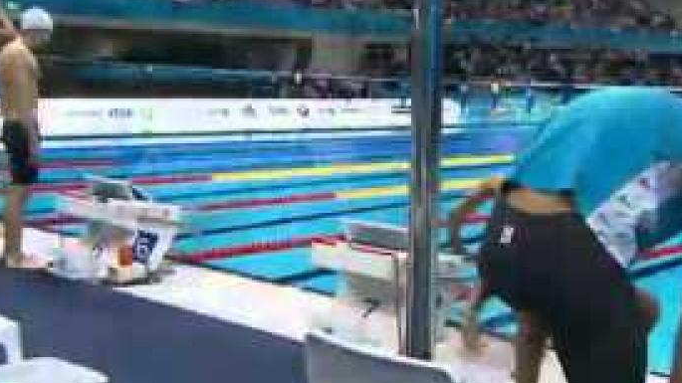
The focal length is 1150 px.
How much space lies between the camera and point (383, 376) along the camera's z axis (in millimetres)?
1711

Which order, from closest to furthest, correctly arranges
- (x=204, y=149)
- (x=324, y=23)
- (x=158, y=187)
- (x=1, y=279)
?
(x=1, y=279) → (x=158, y=187) → (x=204, y=149) → (x=324, y=23)

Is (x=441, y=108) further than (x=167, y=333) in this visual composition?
No

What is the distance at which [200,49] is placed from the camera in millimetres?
15743

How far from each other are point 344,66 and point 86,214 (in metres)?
7.15

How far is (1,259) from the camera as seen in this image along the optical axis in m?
5.07

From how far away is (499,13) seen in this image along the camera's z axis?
10.4 metres

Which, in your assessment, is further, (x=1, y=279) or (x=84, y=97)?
(x=84, y=97)

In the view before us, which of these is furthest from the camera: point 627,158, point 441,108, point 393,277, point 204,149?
point 204,149

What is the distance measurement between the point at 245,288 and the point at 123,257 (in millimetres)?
503

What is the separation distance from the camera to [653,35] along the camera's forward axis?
59.8ft

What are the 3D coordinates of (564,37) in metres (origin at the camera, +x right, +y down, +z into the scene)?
(2.53, -1.75, 12.96)

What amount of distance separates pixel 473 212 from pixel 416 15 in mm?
701

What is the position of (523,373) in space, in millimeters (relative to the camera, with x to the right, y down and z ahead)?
(329, 329, 2060)

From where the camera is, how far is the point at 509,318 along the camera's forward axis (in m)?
3.97

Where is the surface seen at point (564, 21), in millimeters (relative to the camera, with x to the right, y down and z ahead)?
(2537, -1938, 12983)

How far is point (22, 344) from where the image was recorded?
3.72 m

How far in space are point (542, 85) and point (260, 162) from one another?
343cm

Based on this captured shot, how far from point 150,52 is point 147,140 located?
195 inches

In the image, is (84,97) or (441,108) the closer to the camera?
(441,108)

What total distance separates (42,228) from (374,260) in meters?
2.95

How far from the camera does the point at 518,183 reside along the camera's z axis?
74.3 inches

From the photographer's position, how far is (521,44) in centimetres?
1160
